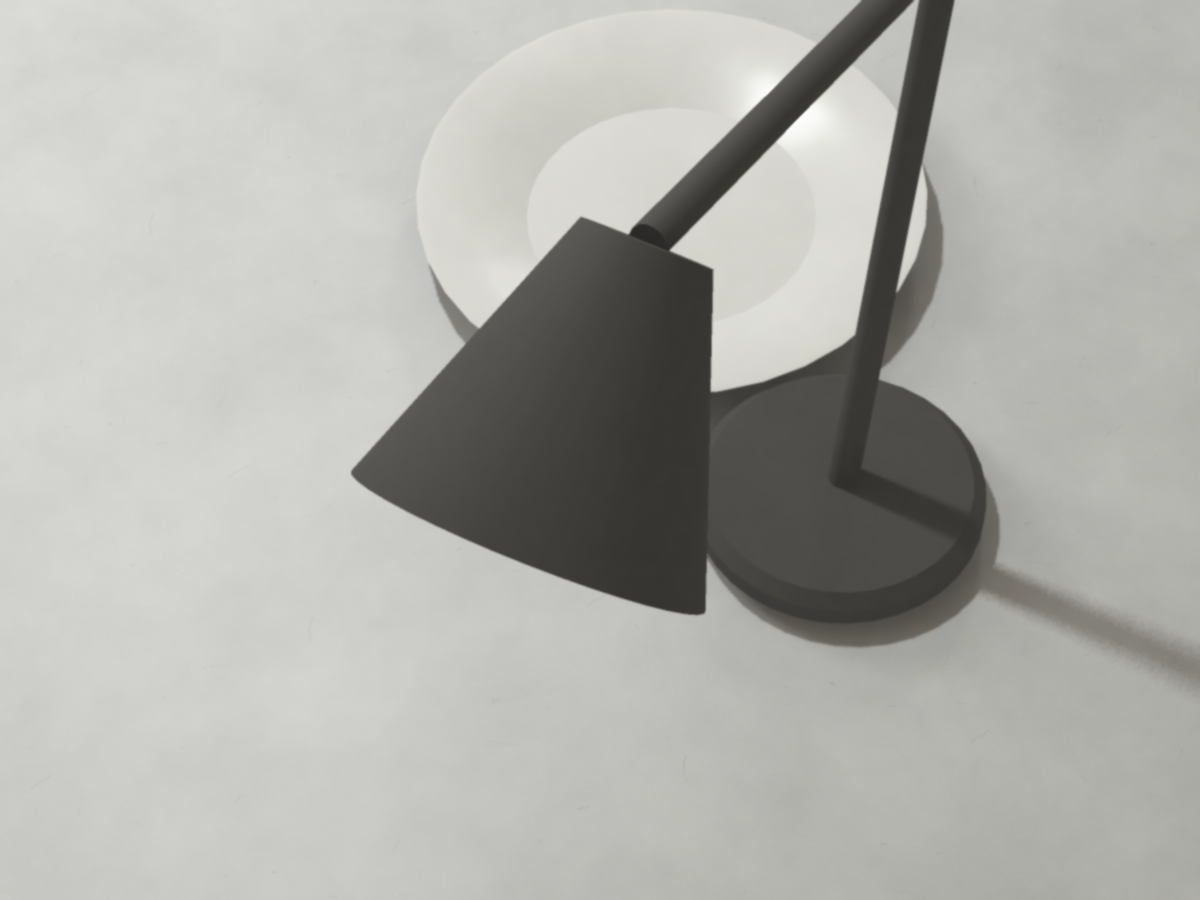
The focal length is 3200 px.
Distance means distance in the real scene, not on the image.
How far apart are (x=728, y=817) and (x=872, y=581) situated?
10.6cm

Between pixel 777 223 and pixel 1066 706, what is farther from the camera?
pixel 777 223

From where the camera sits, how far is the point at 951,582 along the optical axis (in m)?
1.188

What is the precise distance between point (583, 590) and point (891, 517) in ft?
0.387

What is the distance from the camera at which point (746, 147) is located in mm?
928

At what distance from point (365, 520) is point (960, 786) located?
24.9 centimetres

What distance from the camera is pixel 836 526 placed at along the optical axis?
3.900 feet

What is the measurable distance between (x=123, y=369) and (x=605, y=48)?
0.813 ft

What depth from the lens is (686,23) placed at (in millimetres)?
1348

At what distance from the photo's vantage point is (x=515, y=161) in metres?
1.314

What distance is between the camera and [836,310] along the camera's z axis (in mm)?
1256

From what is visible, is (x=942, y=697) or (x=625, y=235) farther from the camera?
(x=942, y=697)

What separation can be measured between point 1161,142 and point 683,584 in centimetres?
52.3

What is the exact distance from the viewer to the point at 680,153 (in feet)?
4.332

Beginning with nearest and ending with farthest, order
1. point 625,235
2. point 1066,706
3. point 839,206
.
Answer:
point 625,235 < point 1066,706 < point 839,206

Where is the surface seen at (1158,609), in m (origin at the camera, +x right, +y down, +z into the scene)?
(0.207, 0.059, 1.185)

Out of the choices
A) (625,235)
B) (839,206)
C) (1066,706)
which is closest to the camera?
(625,235)

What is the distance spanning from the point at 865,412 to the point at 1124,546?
11.5cm

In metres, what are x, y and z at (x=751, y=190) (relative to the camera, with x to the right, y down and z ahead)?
(0.062, -0.106, 1.307)

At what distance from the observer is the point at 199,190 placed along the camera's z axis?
131.9 centimetres

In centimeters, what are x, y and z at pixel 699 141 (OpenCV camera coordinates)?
(4.1, -12.8, 132.4)

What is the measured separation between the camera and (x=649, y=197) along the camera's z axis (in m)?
1.306
